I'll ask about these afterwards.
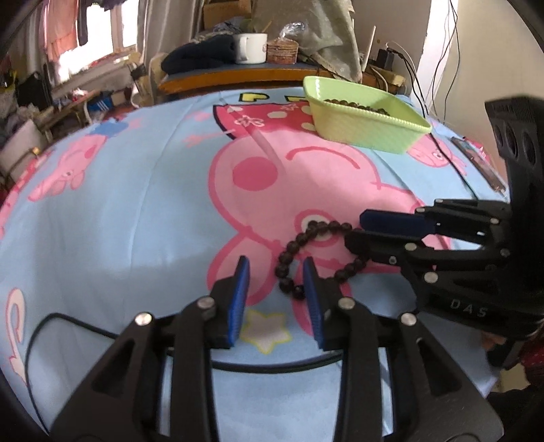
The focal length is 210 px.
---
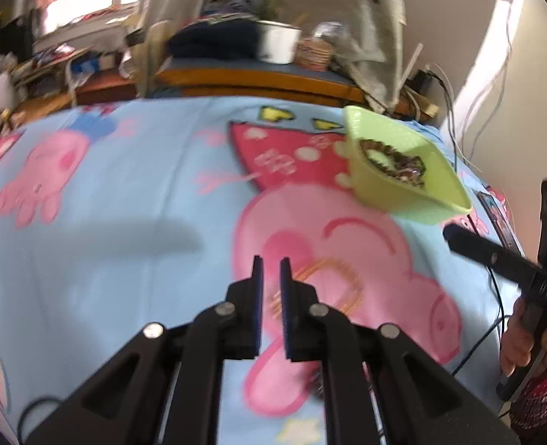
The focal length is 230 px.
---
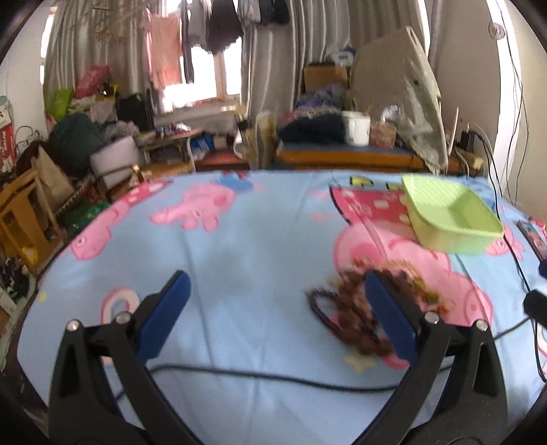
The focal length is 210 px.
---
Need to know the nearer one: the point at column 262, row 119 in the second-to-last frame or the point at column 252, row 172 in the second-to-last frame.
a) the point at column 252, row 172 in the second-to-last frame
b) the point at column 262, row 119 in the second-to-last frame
a
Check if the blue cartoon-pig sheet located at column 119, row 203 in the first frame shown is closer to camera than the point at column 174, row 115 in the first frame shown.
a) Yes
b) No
a
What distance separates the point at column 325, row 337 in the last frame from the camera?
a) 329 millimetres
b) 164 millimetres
b
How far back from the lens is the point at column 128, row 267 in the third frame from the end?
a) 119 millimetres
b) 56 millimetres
a
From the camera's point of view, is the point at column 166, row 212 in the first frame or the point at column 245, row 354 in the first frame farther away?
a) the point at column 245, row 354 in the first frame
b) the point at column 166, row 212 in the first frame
b
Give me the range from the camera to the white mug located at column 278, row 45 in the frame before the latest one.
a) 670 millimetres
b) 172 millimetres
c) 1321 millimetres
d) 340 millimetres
d
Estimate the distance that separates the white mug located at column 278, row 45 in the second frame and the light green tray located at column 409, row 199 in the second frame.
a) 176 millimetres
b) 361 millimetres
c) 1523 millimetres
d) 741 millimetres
b
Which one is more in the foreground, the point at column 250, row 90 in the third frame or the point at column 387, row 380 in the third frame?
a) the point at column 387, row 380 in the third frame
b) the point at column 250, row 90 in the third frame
a
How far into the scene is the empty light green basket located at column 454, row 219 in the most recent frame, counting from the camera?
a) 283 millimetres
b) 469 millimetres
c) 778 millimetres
a
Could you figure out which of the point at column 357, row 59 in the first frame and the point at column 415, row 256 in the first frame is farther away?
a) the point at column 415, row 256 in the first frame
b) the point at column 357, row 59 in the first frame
b
